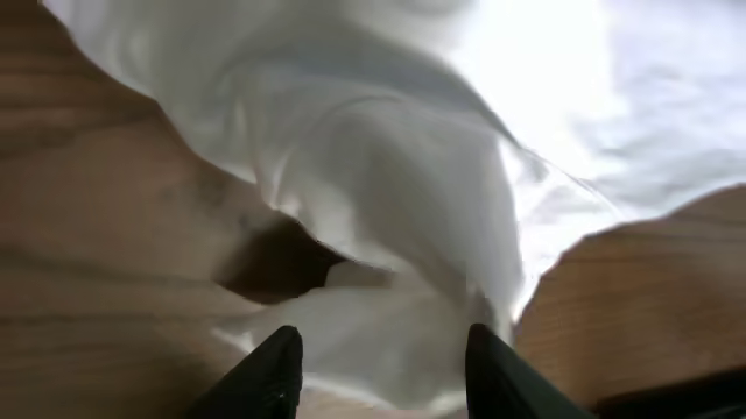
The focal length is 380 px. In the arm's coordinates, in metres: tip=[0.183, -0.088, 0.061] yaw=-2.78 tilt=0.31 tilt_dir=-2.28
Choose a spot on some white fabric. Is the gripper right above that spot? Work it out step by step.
White fabric: pixel (347, 99)
Going straight down, the gripper lands at: (331, 250)
Gap right in the picture: about 0.009 m
Gap up in the picture: about 0.058 m
Picture right, in the arm's axes = (cos(yaw), sin(yaw)) = (cos(-2.78), sin(-2.78)) = (-0.935, -0.354)
Picture up, in the arm's axes = (-sin(yaw), cos(yaw)) = (0.354, -0.935)
Move = gap right * picture right + gap up * picture up = 0.009 * (-0.935, -0.354) + 0.058 * (0.354, -0.935) = (0.012, -0.057) m
Goal = tip + move = (0.183, -0.088) + (0.012, -0.057) = (0.195, -0.145) m
Distance to move = sqrt(0.012^2 + (-0.057)^2) = 0.058 m
Lined up (within 0.02 m)? 0.058 >= 0.02, so no
